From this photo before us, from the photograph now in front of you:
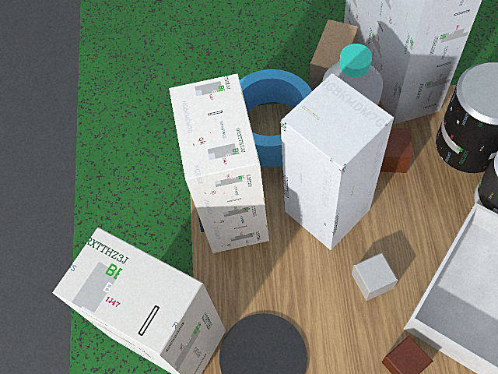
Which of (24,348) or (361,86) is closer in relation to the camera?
(361,86)

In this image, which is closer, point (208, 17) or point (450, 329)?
point (450, 329)

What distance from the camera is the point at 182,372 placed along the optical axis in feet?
1.74

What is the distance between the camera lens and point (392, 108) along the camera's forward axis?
0.69 metres

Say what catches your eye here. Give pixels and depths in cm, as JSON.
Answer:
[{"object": "block", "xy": [374, 276], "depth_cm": 60.0}]

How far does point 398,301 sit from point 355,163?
0.19 metres

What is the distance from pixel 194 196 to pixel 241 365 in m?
0.19

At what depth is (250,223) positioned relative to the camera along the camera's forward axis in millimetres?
604

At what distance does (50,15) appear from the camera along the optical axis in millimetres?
1874

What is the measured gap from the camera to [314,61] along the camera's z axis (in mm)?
696

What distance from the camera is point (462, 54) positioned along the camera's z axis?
74.6 centimetres

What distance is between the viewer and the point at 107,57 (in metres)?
0.79

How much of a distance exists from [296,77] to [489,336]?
340 millimetres

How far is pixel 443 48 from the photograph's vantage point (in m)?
0.60

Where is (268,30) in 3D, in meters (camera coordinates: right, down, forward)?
(0.026, -0.201, 0.784)

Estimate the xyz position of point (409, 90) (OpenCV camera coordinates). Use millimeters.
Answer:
(172, -103, 652)

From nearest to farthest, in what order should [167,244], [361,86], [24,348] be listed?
[361,86] < [167,244] < [24,348]

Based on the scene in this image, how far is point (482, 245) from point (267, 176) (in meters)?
0.24
